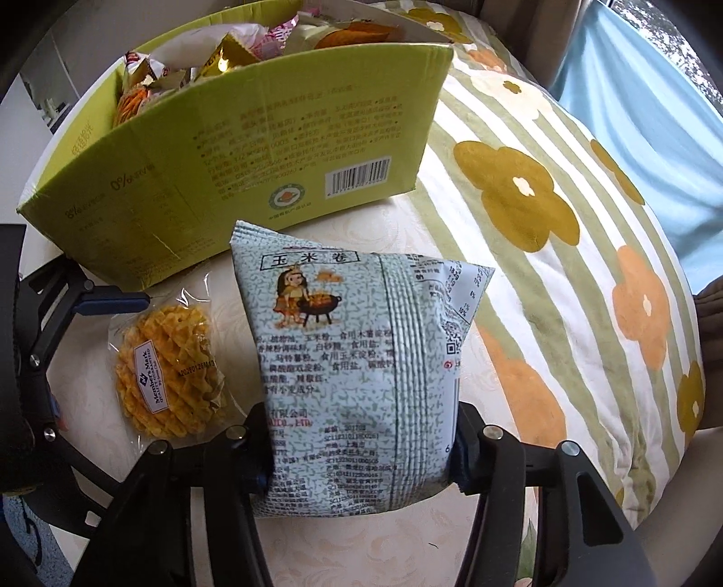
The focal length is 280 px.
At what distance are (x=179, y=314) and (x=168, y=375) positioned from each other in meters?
0.034

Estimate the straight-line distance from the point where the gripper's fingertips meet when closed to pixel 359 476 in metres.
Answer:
0.060

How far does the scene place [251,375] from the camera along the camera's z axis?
0.451 ft

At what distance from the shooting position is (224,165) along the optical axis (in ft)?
0.312

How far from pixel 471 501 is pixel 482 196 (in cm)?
41.6

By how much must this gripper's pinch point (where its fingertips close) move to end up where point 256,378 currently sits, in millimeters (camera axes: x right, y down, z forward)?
(-58, 2, 8)

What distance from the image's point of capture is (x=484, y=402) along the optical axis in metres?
0.144

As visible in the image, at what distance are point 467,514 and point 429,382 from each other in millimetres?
110

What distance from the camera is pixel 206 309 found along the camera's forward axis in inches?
5.69

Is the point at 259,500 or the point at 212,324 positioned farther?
the point at 212,324

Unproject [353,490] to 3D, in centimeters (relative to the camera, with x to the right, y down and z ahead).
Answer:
(-0.3, 5.6, 7.2)

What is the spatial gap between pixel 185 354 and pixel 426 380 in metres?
0.112

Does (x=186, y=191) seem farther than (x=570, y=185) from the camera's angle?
No

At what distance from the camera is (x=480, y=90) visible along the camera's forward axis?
20.45 inches

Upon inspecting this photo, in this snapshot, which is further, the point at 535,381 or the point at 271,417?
the point at 535,381

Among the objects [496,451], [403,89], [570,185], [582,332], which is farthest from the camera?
[570,185]

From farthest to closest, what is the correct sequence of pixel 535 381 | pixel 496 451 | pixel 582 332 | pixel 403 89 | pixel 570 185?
pixel 570 185 > pixel 582 332 > pixel 535 381 > pixel 403 89 > pixel 496 451

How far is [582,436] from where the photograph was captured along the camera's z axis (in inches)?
9.76

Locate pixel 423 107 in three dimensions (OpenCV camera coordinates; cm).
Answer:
(3.0, -9.8, 10.8)

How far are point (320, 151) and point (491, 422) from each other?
0.558 ft

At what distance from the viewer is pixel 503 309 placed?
32.8 cm

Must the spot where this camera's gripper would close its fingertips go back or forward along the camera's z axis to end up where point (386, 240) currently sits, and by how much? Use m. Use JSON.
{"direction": "forward", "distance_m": 0.038}

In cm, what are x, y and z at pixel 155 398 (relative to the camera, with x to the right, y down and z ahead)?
(-10.3, 4.6, 10.4)

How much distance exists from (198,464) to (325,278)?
0.228 ft

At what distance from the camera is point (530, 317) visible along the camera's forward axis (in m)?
0.333

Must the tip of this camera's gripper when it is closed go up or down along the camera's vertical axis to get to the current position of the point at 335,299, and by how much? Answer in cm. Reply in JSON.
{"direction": "up", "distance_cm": 3.9}

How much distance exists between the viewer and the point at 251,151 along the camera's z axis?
0.317ft
